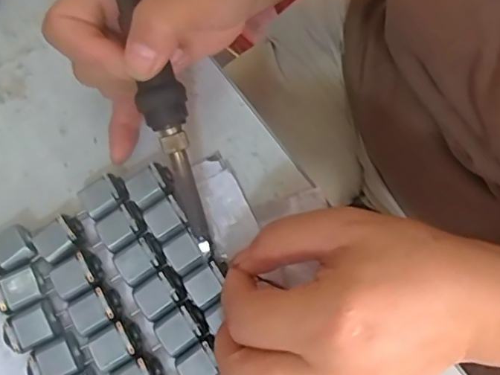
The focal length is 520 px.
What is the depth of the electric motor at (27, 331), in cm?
25.6
